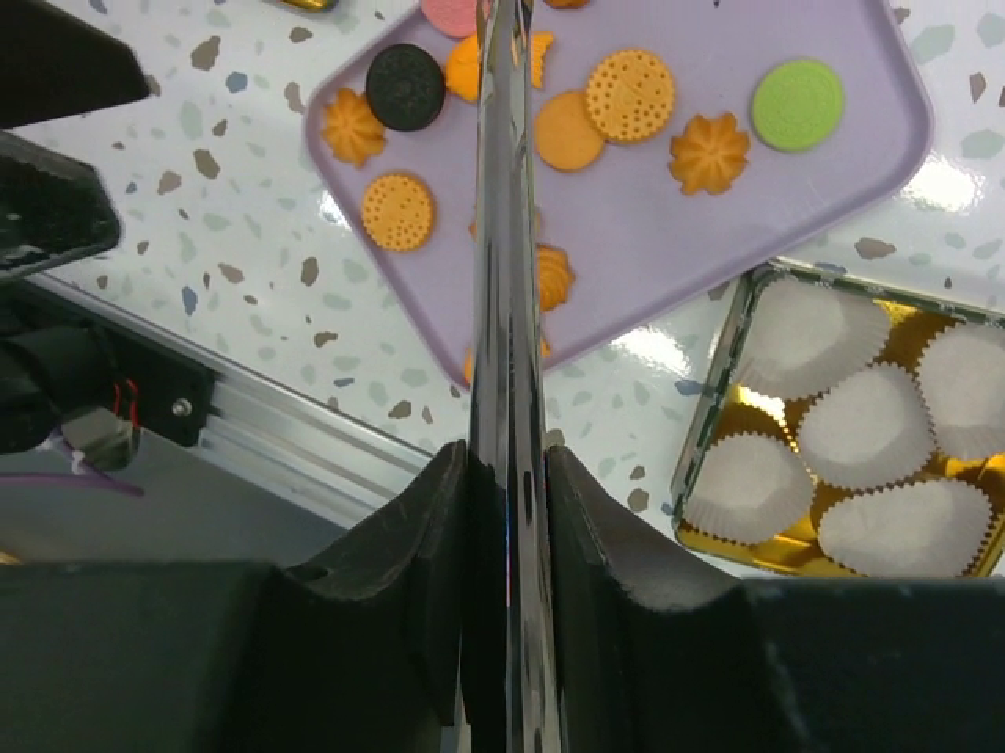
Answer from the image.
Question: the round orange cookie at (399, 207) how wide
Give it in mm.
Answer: Around 47 millimeters across.

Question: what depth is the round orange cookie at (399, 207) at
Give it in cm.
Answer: The round orange cookie at (399, 207) sits about 37.8 centimeters away.

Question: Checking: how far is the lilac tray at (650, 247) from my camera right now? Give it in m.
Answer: About 0.364 meters.

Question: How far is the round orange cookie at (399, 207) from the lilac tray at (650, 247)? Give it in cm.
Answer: Around 15.4 centimeters.

